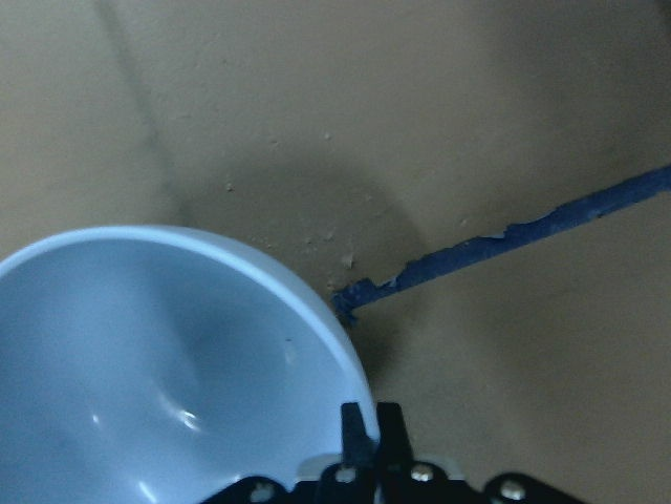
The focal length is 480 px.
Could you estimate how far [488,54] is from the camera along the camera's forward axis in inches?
7.54

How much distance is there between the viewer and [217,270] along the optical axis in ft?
0.55

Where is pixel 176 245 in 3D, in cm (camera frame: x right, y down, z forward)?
(-5.0, -0.2, 14.7)

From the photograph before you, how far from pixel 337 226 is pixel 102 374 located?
10.4 centimetres

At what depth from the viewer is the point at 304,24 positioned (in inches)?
7.67

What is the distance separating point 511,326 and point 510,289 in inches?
0.60

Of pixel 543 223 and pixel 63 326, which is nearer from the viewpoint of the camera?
pixel 63 326

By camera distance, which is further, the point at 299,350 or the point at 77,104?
the point at 77,104

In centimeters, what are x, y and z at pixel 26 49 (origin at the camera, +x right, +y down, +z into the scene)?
(-13.2, -8.5, 20.2)

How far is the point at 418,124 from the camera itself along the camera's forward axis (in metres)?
0.20

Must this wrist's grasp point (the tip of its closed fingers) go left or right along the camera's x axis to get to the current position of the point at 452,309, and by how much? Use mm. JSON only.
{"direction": "right", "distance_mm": 35}

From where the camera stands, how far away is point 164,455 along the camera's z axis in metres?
0.18

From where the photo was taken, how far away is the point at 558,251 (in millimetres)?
196

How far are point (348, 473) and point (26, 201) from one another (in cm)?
18.2

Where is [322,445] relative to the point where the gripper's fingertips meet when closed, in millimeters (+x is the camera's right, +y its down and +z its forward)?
(-18, 12, 16)

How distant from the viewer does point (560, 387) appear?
0.20 m

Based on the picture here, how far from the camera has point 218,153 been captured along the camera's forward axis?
201 millimetres

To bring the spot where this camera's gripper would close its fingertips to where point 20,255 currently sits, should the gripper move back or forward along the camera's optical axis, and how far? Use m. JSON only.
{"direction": "back", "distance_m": 0.020}

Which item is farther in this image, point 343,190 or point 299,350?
point 343,190

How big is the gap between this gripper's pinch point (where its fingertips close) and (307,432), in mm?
32

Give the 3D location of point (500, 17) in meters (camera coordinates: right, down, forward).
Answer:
(0.063, -0.092, 0.190)

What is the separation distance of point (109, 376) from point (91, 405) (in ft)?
0.04

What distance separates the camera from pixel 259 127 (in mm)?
199

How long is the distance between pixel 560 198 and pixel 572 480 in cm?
11.9

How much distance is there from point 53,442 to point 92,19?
16.5cm
